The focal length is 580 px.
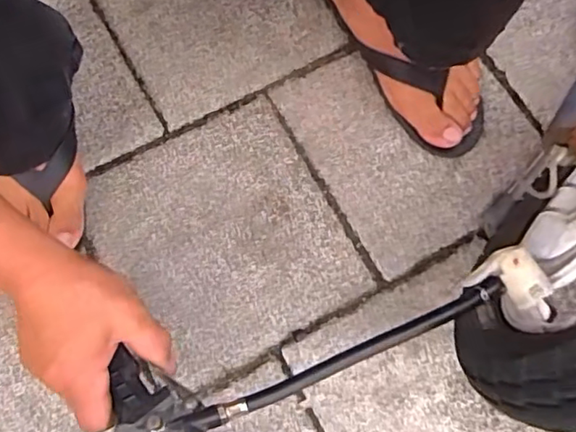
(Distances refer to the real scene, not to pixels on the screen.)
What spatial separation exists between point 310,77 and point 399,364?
32.1 centimetres

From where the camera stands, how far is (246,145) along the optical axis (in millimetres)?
635

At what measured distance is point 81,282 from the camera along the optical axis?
1.318 ft

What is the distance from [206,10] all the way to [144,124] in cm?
16.3

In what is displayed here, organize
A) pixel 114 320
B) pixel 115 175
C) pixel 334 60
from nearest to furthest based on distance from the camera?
1. pixel 114 320
2. pixel 115 175
3. pixel 334 60

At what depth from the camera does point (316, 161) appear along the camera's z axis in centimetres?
64.5

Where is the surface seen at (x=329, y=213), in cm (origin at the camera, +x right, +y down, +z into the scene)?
(3.9, -0.4, 63.0)

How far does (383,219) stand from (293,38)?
0.232m

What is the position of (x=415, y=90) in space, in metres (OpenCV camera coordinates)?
(0.130, -0.135, 0.644)

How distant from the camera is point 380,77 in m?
0.652

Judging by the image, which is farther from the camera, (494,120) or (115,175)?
(494,120)

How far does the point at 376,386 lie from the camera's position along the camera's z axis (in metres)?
0.590

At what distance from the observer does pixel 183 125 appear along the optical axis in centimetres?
62.8

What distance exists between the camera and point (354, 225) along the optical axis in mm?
631

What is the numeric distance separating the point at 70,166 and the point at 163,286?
153 millimetres

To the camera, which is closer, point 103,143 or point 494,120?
point 103,143

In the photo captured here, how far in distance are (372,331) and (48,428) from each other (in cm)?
32.6

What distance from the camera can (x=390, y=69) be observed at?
25.55 inches

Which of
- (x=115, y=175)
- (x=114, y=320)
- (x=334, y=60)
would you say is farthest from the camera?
(x=334, y=60)

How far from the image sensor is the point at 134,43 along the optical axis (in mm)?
642

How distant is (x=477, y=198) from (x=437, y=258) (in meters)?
0.082

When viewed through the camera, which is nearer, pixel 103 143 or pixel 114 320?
pixel 114 320

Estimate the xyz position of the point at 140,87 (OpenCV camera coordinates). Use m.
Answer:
(-0.167, -0.146, 0.629)
